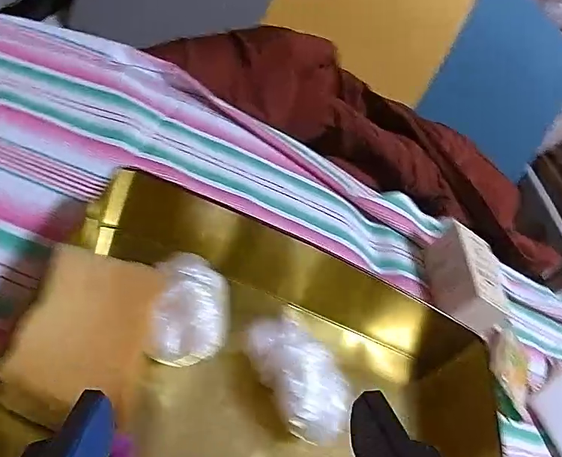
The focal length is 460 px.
**Question:** Estimate depth: the spot at (x=174, y=95).
[A] 0.43 m
[B] 0.08 m
[C] 0.14 m
[D] 0.25 m
**Answer:** A

**Question:** Report the depth value at the spot at (x=316, y=446).
[A] 0.14 m
[B] 0.24 m
**Answer:** B

**Question:** From the viewpoint of this shot, is the spot at (x=377, y=444) under 0.13 m away?
[A] No
[B] Yes
**Answer:** B

**Question:** From the camera, how far is the spot at (x=528, y=303)?
[A] 0.52 m
[B] 0.88 m
[C] 1.52 m
[D] 2.60 m
**Answer:** A

**Question:** Distance of the spot at (x=349, y=19) relative to the spot at (x=88, y=153)?
[A] 0.72 m
[B] 0.48 m
**Answer:** A

**Question:** From this vantage point, how far off is the spot at (x=107, y=407)?
[A] 0.06 m
[B] 0.10 m
**Answer:** B

**Question:** Which lies at the greater depth: the spot at (x=349, y=19) or the spot at (x=88, y=153)?
[A] the spot at (x=349, y=19)
[B] the spot at (x=88, y=153)
**Answer:** A

